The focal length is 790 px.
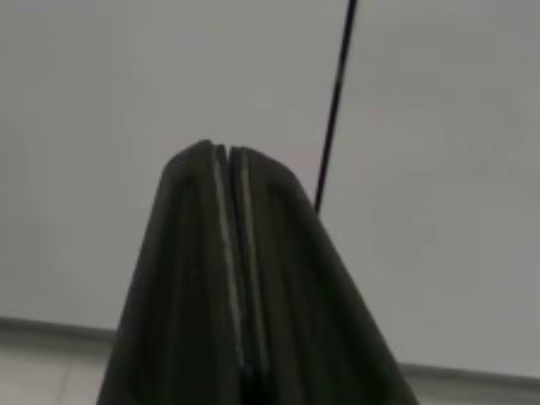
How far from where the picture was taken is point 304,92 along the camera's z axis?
19.74 inches

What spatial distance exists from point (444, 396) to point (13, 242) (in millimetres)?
444

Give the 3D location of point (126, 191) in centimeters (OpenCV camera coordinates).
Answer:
(-10.6, -0.7, 57.9)

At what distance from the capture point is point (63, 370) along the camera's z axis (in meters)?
0.78

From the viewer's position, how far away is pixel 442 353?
75.9 cm

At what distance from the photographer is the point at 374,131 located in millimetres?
527

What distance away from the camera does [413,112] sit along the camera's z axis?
513 mm

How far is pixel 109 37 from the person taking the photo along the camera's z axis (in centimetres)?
46.4

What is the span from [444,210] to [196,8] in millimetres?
251

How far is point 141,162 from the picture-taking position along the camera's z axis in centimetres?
55.4

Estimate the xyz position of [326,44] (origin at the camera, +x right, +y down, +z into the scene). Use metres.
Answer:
(0.032, -0.092, 0.470)

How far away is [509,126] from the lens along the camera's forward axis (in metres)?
0.52

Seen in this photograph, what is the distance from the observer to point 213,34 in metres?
0.46

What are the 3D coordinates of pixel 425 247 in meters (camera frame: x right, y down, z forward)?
(0.118, 0.035, 0.631)

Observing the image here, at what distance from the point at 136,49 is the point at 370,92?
0.15 m
